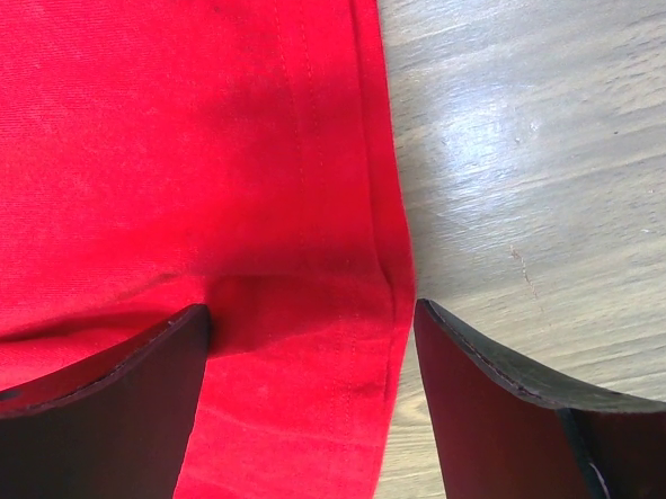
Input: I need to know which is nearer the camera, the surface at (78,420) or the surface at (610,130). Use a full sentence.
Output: Measured from the camera, the closer of the surface at (78,420) and the surface at (610,130) is the surface at (78,420).
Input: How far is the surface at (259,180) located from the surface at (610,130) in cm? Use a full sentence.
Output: The distance separating the surface at (259,180) and the surface at (610,130) is roughly 10.4 cm.
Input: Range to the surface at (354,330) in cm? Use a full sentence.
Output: The distance between the lens and the surface at (354,330) is 15.5 cm.
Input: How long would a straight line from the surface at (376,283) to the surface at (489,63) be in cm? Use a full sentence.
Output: The surface at (376,283) and the surface at (489,63) sit about 7.3 cm from each other.
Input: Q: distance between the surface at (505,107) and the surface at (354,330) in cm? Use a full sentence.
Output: Taking depth into account, the surface at (505,107) and the surface at (354,330) are 8.5 cm apart.
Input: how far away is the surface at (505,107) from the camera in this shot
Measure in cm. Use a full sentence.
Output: Measured from the camera, the surface at (505,107) is 12.8 cm away.
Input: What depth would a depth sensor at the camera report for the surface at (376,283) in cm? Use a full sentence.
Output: The depth of the surface at (376,283) is 14.8 cm.
